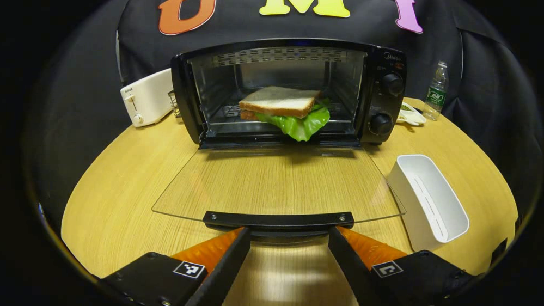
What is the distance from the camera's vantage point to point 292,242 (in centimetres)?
14.7

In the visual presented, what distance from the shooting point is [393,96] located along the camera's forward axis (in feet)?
0.583

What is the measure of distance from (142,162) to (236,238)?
30.1cm

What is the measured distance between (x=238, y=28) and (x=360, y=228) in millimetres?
672

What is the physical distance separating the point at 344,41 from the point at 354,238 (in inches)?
9.08

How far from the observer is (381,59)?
15.3 cm

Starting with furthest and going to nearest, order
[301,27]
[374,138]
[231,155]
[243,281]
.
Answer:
1. [301,27]
2. [231,155]
3. [374,138]
4. [243,281]

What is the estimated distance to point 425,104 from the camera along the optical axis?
328mm

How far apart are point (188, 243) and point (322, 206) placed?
16.8 cm

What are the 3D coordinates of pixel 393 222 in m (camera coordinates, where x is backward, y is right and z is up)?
(-0.150, 0.140, -0.094)

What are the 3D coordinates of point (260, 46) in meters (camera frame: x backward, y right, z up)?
(-0.168, -0.018, 0.142)

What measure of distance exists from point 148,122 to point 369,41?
2.534 ft

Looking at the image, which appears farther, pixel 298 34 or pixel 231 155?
pixel 298 34

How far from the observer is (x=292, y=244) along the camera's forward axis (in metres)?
0.156

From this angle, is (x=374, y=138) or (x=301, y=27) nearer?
(x=374, y=138)

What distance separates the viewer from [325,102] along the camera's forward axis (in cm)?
25.8

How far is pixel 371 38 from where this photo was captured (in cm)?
41.2

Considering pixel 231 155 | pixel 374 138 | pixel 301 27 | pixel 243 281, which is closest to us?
pixel 243 281

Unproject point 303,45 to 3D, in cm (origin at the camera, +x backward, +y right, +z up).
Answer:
(-16.3, 3.2, 14.2)

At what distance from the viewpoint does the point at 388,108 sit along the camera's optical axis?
19.7cm

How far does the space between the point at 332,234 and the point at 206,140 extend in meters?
0.244

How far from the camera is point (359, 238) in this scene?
0.102 meters

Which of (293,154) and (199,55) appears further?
(293,154)
